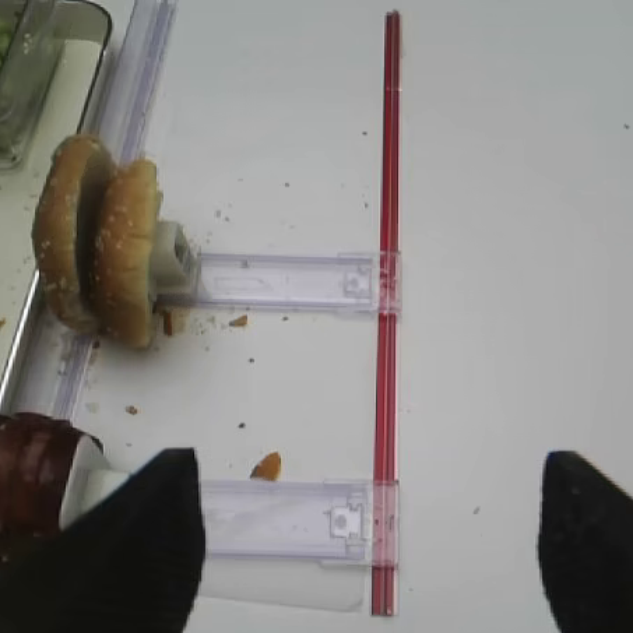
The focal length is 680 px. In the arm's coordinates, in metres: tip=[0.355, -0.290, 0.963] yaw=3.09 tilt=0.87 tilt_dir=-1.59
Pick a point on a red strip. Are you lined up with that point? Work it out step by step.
Red strip: pixel (386, 383)
Where the gripper would land if lowered vertically: (387, 614)
Gap right in the image ≈ 0.001 m
Gap up in the image ≈ 0.111 m
Image right, in the arm's axes = (cos(yaw), sin(yaw)) = (cos(3.09), sin(3.09)) = (-0.999, 0.052)
Image up, in the arm's axes = (-sin(yaw), cos(yaw)) = (-0.052, -0.999)
Move = gap right × image right + gap up × image up = 0.001 × (-0.999, 0.052) + 0.111 × (-0.052, -0.999) = (-0.007, -0.111) m
Goal = tip + move = (0.355, -0.290) + (-0.007, -0.111) = (0.348, -0.401) m
Length of the move = √((-0.007)² + (-0.111)²) = 0.111 m
Lined up (within 0.02 m)? 0.111 ≥ 0.02, so no
